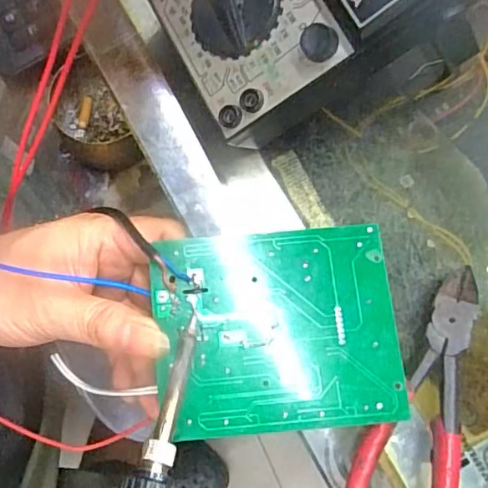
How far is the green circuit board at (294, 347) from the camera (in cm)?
25.9
